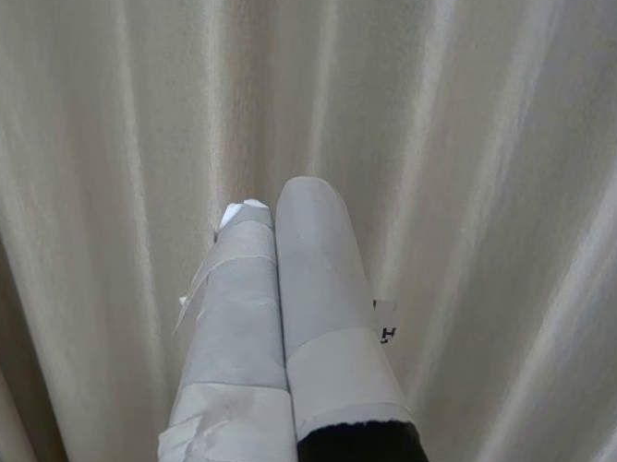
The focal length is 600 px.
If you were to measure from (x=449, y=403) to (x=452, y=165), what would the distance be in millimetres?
366

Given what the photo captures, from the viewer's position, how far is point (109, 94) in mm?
585

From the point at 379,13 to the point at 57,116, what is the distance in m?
0.33

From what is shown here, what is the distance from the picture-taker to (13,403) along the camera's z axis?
0.73 metres

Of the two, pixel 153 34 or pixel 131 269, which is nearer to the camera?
pixel 153 34

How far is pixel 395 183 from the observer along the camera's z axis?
0.68m

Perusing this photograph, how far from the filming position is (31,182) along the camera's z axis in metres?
0.58

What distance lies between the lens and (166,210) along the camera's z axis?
0.68m

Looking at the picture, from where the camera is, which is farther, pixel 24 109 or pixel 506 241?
pixel 506 241

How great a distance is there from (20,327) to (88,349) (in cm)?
9.3

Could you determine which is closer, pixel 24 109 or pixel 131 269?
pixel 24 109

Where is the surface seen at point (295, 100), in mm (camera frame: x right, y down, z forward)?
(-16, -138, 638)

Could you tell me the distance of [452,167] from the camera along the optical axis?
0.71 m

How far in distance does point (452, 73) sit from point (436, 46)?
0.04m

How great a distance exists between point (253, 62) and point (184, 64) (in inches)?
2.73

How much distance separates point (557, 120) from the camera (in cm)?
64.9

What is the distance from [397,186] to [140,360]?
1.397 ft

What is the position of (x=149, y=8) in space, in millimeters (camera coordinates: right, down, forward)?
(-147, -204, 539)

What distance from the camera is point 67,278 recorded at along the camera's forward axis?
669 mm

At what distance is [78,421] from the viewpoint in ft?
2.55

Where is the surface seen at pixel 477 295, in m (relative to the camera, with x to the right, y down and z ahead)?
(0.205, 0.080, 0.766)
